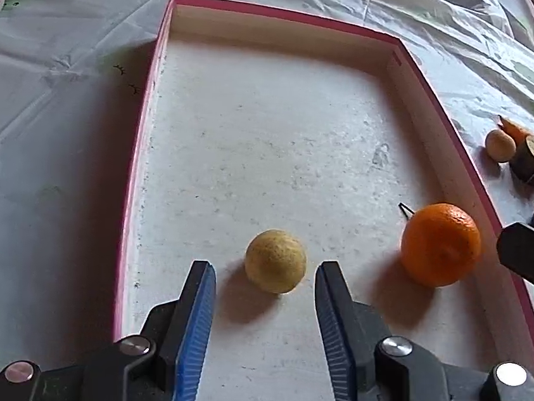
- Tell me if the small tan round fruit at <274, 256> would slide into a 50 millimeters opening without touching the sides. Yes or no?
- yes
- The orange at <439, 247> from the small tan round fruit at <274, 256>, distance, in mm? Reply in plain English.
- The distance of the orange at <439, 247> from the small tan round fruit at <274, 256> is about 79 millimeters.
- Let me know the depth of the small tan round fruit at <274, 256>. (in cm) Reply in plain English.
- The distance from the camera to the small tan round fruit at <274, 256> is 15.2 centimeters.
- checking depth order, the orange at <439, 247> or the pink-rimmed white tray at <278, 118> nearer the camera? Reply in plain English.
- Of the orange at <439, 247> and the pink-rimmed white tray at <278, 118>, the one in front from the camera's view is the orange.
